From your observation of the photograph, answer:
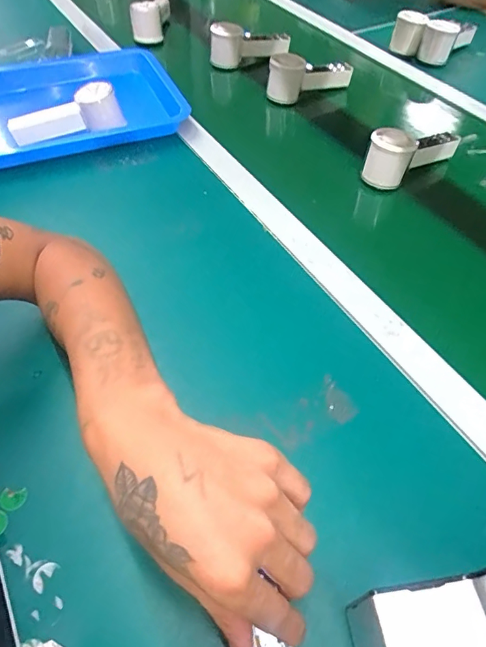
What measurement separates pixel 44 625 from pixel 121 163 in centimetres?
53.4

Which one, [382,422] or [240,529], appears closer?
[240,529]

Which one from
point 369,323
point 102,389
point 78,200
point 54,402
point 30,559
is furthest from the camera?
point 78,200

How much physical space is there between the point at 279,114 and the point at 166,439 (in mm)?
687

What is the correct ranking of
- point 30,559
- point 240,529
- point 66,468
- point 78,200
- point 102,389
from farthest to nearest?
1. point 78,200
2. point 66,468
3. point 30,559
4. point 102,389
5. point 240,529

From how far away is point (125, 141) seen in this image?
25.19 inches

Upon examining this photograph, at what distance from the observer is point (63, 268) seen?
0.351 m

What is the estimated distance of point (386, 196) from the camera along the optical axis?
1.952ft

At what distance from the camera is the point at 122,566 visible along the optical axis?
0.302m

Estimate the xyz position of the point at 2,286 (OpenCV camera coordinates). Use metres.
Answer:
(-0.184, -0.028, 0.339)

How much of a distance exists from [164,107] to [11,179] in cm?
27.0

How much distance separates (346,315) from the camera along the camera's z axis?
44.9cm

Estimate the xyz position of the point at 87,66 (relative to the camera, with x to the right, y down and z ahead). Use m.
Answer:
(-0.279, -0.463, 0.796)

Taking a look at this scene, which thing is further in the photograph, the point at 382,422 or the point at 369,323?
the point at 369,323

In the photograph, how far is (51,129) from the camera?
623 millimetres

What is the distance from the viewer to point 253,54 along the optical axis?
0.784 m

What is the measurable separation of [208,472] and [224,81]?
2.777ft

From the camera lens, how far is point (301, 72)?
0.721 meters

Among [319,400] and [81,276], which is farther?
[319,400]

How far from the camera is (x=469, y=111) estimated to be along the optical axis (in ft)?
2.506

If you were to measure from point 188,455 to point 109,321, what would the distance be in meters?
0.122

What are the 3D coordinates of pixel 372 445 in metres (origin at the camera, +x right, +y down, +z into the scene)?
(0.105, 0.099, 0.358)

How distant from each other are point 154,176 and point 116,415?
0.444m
